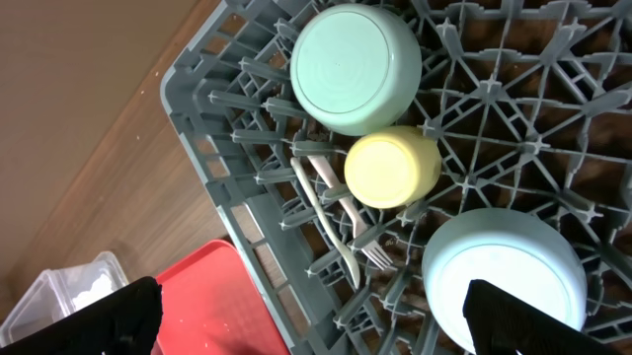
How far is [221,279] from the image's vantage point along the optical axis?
0.481 meters

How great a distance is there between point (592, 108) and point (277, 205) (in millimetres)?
316

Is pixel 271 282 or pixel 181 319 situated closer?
pixel 271 282

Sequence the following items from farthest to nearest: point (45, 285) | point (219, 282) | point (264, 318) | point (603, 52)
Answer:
point (45, 285)
point (219, 282)
point (264, 318)
point (603, 52)

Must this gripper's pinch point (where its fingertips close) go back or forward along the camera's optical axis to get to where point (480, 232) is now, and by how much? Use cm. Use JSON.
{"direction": "forward", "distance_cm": 13.9}

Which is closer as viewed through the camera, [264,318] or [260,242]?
[260,242]

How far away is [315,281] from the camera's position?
37.8cm

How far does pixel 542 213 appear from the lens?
27.9 centimetres

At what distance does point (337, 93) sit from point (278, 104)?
0.084m

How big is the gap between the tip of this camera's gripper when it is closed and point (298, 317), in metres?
0.279

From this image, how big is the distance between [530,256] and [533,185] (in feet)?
0.313

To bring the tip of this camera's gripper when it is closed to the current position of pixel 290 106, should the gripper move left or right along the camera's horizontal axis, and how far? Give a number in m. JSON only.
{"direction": "left", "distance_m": 0.024}

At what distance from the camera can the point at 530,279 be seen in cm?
21.5

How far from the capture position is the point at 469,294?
0.307ft

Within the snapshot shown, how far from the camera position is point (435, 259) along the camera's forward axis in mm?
249

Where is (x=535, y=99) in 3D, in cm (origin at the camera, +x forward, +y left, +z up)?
(26.9, -18.9, 6.6)

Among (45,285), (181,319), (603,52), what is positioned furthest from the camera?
(45,285)

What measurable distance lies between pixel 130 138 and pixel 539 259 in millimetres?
605

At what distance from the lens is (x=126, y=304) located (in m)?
0.078

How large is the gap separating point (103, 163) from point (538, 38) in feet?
2.284

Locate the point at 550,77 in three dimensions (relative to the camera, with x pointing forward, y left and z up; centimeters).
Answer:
(26.9, -20.1, 8.4)

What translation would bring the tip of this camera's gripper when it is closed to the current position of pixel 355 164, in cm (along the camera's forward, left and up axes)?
(14.8, -3.2, 4.4)

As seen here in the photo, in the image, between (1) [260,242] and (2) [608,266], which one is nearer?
(2) [608,266]

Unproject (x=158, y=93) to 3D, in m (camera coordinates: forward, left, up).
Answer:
(0.523, 0.253, 0.137)

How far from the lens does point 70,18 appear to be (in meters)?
0.394

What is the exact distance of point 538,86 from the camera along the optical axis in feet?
0.896
